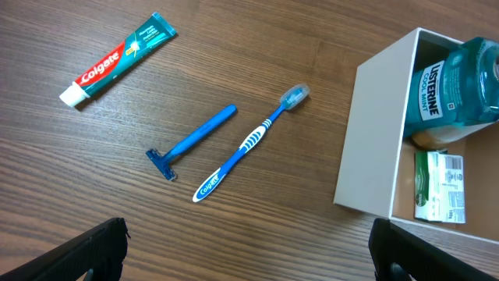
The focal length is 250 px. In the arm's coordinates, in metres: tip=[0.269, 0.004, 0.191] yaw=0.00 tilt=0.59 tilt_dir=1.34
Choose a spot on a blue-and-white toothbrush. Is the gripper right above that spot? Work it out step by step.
Blue-and-white toothbrush: pixel (297, 94)
Spot straight below the gripper: (222, 190)
Error right in the image ~ 0.086 m
Error up in the image ~ 0.114 m
Image right, in the arm's axes = (cos(yaw), sin(yaw)) = (cos(0.00), sin(0.00)) = (1.000, 0.000)
Image up, in the arm's axes = (-sin(yaw), cos(yaw)) = (0.000, 1.000)
Move = error right * image right + error up * image up = 0.086 * (1.000, 0.000) + 0.114 * (0.000, 1.000) = (0.086, 0.114) m
New position = tip + move = (0.269, 0.004) + (0.086, 0.114) = (0.355, 0.118) m
Distance to move = sqrt(0.086**2 + 0.114**2) = 0.143 m
Lined up (within 0.02 m)? 0.143 >= 0.02, so no
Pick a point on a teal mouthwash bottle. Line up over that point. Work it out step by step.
Teal mouthwash bottle: pixel (454, 87)
Spot straight below the gripper: (222, 190)
Error right in the image ~ 0.184 m
Error up in the image ~ 0.092 m
Image right, in the arm's axes = (cos(yaw), sin(yaw)) = (cos(0.00), sin(0.00)) = (1.000, 0.000)
Image up, in the arm's axes = (-sin(yaw), cos(yaw)) = (0.000, 1.000)
Move = error right * image right + error up * image up = 0.184 * (1.000, 0.000) + 0.092 * (0.000, 1.000) = (0.184, 0.092) m
New position = tip + move = (0.269, 0.004) + (0.184, 0.092) = (0.453, 0.096) m
Distance to move = sqrt(0.184**2 + 0.092**2) = 0.206 m
Lined up before moving (within 0.02 m)? 0.206 >= 0.02, so no
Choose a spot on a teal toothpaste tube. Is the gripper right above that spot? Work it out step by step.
Teal toothpaste tube: pixel (157, 31)
Spot straight below the gripper: (222, 190)
Error right in the image ~ -0.080 m
Error up in the image ~ 0.182 m
Image right, in the arm's axes = (cos(yaw), sin(yaw)) = (cos(0.00), sin(0.00)) = (1.000, 0.000)
Image up, in the arm's axes = (-sin(yaw), cos(yaw)) = (0.000, 1.000)
Move = error right * image right + error up * image up = -0.080 * (1.000, 0.000) + 0.182 * (0.000, 1.000) = (-0.080, 0.182) m
New position = tip + move = (0.269, 0.004) + (-0.080, 0.182) = (0.189, 0.186) m
Distance to move = sqrt((-0.080)**2 + 0.182**2) = 0.199 m
Lined up (within 0.02 m)? 0.199 >= 0.02, so no
